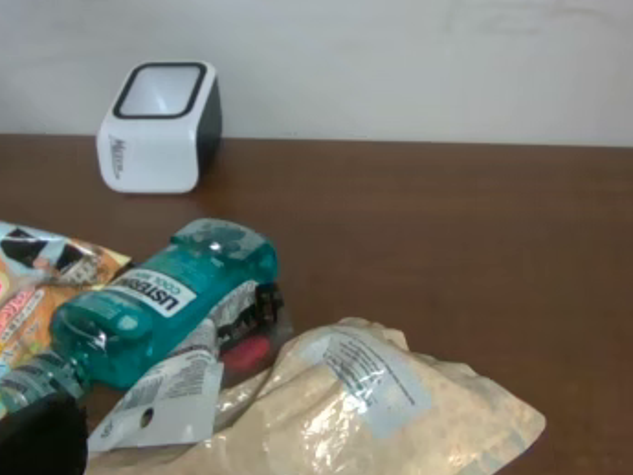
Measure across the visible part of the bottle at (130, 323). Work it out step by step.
Actual span ≈ 17.1 cm
Edge pixels: (6, 403), (264, 238)
Apparent span = √((264 - 6)² + (403 - 238)²) = 306 px
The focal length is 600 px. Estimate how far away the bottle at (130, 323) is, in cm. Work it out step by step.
Depth = focal length × actual span / apparent span = 600 × 17.1 / 306 = 33.5 cm
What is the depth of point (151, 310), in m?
0.337
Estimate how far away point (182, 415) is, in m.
0.271
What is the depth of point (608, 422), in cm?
30.5
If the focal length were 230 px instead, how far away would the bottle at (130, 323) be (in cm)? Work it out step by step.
Depth = focal length × actual span / apparent span = 230 × 17.1 / 306 = 12.9 cm
